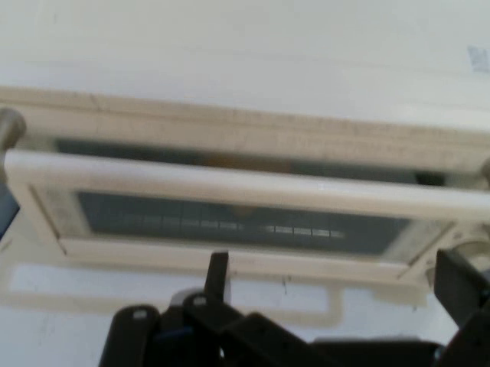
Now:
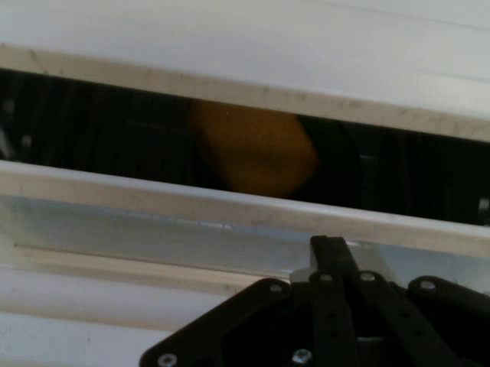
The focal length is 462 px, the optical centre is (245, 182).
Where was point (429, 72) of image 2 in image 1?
[337, 95]
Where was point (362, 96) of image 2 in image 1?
[294, 112]
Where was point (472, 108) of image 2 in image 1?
[362, 116]
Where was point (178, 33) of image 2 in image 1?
[179, 80]
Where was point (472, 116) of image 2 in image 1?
[363, 121]
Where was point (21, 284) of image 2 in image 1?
[61, 278]
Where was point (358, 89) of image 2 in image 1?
[292, 108]
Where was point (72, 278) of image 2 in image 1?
[101, 271]
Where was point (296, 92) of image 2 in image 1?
[253, 112]
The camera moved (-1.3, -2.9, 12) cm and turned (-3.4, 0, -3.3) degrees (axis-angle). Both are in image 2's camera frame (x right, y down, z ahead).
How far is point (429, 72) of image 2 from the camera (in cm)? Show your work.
Match in image 1: (337, 95)
Lens distortion: small
Corrected for the turn = (337, 95) rotated by (3.4, 0, 3.3) degrees = (344, 72)
Parallax in x = 344 - 429 = -85 px
Pixels from centre = 344 - 245 = 99 px
Depth = (focal length · move right - pixels from centre · move ahead) / parallax = (462 · (-1.3) - 99 · 12) / (-85) = (-600.6 - 1188) / (-85) = -1788.6 / (-85) = 21.0 cm
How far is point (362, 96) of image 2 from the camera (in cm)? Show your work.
Match in image 1: (294, 112)
Lens distortion: small
Corrected for the turn = (294, 112) rotated by (3.4, 0, 3.3) degrees = (299, 87)
Parallax in x = 299 - 362 = -63 px
Pixels from centre = 299 - 245 = 54 px
Depth = (focal length · move right - pixels from centre · move ahead) / parallax = (462 · (-1.3) - 54 · 12) / (-63) = (-600.6 - 648) / (-63) = -1248.6 / (-63) = 19.8 cm
